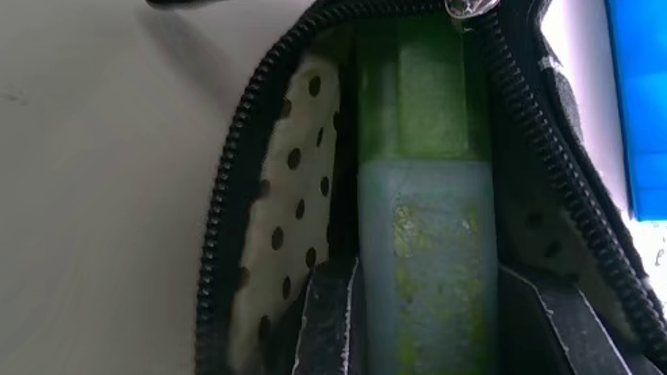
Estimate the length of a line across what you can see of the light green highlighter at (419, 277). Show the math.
Physical span ≈ 2.0 cm
Edge pixels: (365, 281), (495, 272)
Apparent span = √((495 − 365)² + (281 − 272)²) = 130 px
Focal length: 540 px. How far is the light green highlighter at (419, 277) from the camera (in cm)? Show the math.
Distance from the camera = focal length × physical span / apparent span = 540 × 2.0 / 130 = 8.3 cm
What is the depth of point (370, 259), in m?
0.081
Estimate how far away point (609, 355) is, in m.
0.063
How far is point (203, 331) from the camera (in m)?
0.081
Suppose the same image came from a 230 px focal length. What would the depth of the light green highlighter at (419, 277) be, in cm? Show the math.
Distance from the camera = focal length × physical span / apparent span = 230 × 2.0 / 130 = 3.5 cm
